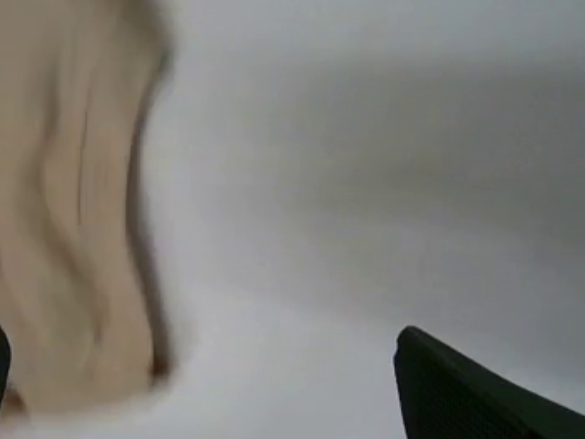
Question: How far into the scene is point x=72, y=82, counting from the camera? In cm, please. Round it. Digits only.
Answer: 23

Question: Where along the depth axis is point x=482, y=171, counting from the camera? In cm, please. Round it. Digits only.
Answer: 20

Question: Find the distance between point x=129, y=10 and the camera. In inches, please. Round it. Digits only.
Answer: 8

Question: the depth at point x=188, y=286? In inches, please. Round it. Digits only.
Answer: 11

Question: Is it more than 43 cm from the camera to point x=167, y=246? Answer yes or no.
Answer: No

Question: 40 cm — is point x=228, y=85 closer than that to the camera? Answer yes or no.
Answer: Yes

